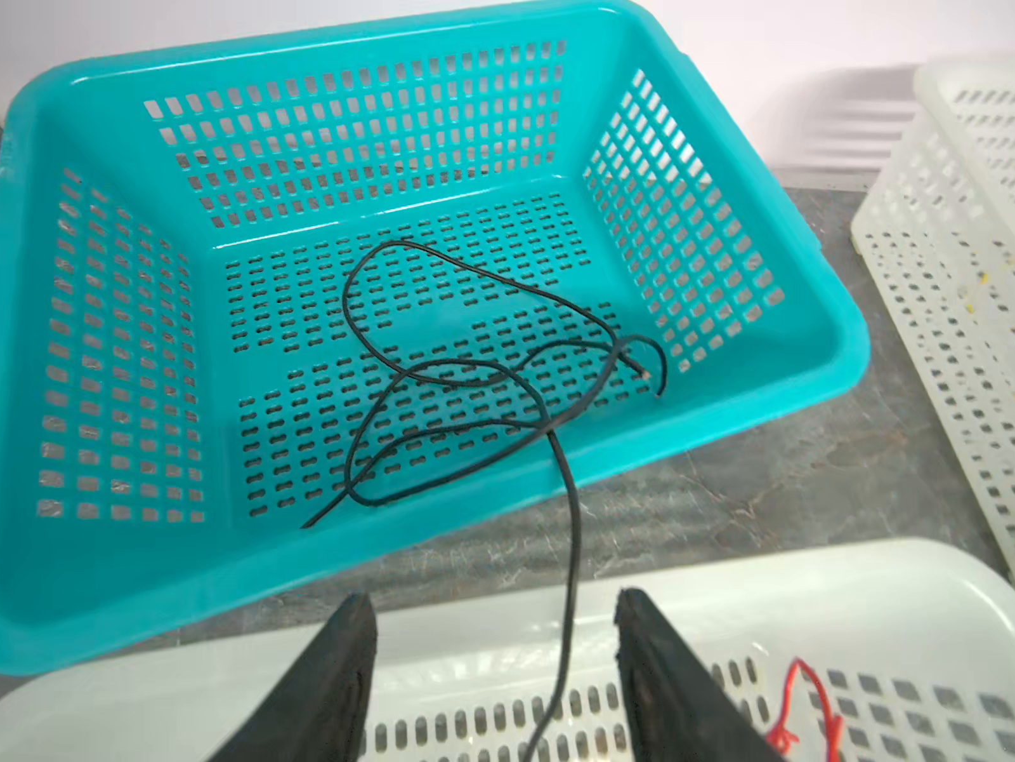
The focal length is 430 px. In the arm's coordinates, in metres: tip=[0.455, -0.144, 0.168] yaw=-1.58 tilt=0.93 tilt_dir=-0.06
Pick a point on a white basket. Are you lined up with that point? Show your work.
White basket: pixel (930, 652)
Where the gripper would land if lowered vertically: (473, 616)
Error right in the image ≈ 0.176 m
Error up in the image ≈ -0.013 m
Image right, in the arm's axes = (cos(yaw), sin(yaw)) = (cos(-1.58), sin(-1.58)) = (-0.009, -1.000)
Image up, in the arm's axes = (-sin(yaw), cos(yaw)) = (1.000, -0.009)
Move = error right × image right + error up × image up = 0.176 × (-0.009, -1.000) + (-0.013) × (1.000, -0.009) = (-0.015, -0.176) m
Goal = tip + move = (0.455, -0.144) + (-0.015, -0.176) = (0.440, -0.320) m
Distance to move = √((-0.015)² + (-0.176)²) = 0.177 m
Lined up (within 0.02 m)? 0.177 ≥ 0.02, so no
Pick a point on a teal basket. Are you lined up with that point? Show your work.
Teal basket: pixel (169, 379)
Where the gripper would land if lowered vertically: (473, 616)
Error right in the image ≈ -0.162 m
Error up in the image ≈ 0.106 m
Image right, in the arm's axes = (cos(yaw), sin(yaw)) = (cos(-1.58), sin(-1.58)) = (-0.009, -1.000)
Image up, in the arm's axes = (-sin(yaw), cos(yaw)) = (1.000, -0.009)
Move = error right × image right + error up × image up = -0.162 × (-0.009, -1.000) + 0.106 × (1.000, -0.009) = (0.107, 0.161) m
Goal = tip + move = (0.455, -0.144) + (0.107, 0.161) = (0.562, 0.017) m
Distance to move = √(0.107² + 0.161²) = 0.193 m
Lined up (within 0.02 m)? 0.193 ≥ 0.02, so no
